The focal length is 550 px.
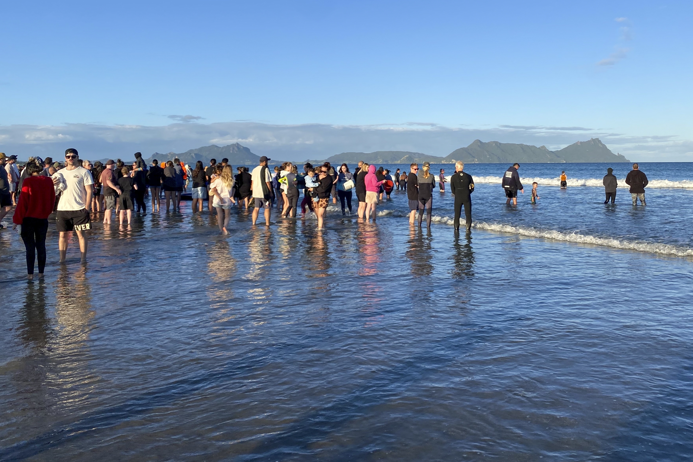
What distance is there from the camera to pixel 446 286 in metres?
8.56

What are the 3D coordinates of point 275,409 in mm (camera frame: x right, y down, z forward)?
(-538, 1355, 4160)

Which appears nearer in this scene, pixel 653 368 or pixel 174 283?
pixel 653 368

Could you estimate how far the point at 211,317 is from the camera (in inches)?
268

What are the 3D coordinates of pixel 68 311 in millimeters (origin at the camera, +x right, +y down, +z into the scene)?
(-3627, 1048, 7152)

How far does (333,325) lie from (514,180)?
2140 cm

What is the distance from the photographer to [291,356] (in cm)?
536

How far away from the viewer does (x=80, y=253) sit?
11547mm

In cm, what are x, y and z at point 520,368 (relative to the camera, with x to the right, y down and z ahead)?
(158, 124, 496)

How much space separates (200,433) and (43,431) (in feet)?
3.61

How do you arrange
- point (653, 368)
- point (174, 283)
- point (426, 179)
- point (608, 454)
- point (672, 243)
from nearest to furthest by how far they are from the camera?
point (608, 454)
point (653, 368)
point (174, 283)
point (672, 243)
point (426, 179)

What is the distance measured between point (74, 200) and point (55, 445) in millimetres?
7448

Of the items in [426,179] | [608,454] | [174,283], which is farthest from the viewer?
[426,179]

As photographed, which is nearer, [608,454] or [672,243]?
[608,454]

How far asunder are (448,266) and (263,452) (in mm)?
7375

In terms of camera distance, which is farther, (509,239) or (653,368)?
(509,239)

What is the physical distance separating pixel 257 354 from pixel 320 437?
1863 millimetres

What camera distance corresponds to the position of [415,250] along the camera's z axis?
41.4ft

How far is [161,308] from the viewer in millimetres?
7289

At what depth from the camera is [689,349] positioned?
5.46m

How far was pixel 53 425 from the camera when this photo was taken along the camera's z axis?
391 centimetres

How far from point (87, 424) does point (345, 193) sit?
17794mm

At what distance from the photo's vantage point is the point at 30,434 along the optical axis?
376cm
